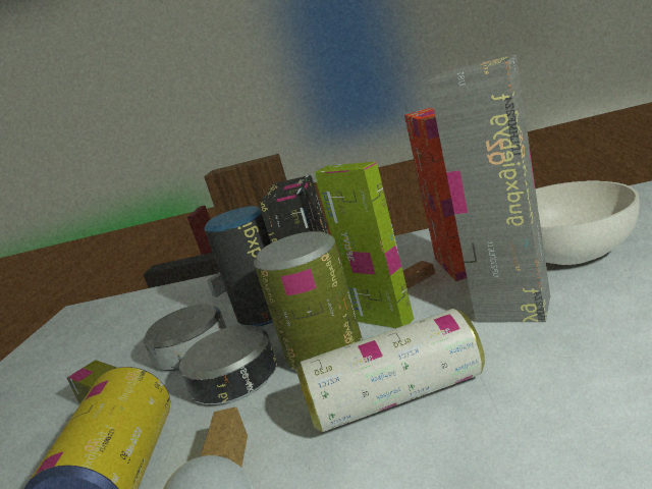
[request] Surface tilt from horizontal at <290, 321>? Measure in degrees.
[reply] approx. 90 degrees
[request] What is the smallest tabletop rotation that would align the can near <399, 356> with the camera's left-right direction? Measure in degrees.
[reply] approx. 12 degrees
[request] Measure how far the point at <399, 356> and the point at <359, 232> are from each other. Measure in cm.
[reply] approx. 14.1 centimetres
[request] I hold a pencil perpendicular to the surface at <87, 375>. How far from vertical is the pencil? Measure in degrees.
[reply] approx. 0 degrees
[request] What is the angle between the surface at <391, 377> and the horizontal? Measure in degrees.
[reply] approx. 71 degrees
